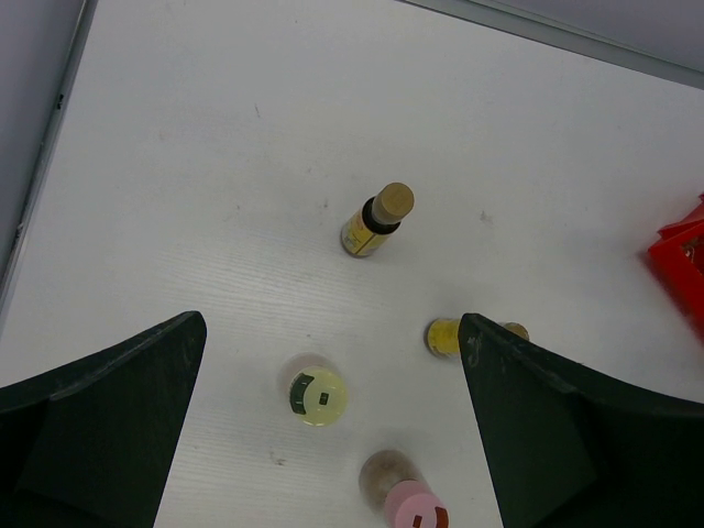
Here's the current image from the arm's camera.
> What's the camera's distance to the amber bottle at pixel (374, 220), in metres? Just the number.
0.368
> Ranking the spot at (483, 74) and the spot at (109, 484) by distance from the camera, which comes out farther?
spot at (483, 74)
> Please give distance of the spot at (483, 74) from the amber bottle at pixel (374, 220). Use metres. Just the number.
0.307
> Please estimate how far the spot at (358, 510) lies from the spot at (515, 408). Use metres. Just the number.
0.402
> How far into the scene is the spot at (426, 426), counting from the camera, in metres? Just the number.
0.465
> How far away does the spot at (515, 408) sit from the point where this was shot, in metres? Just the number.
0.101
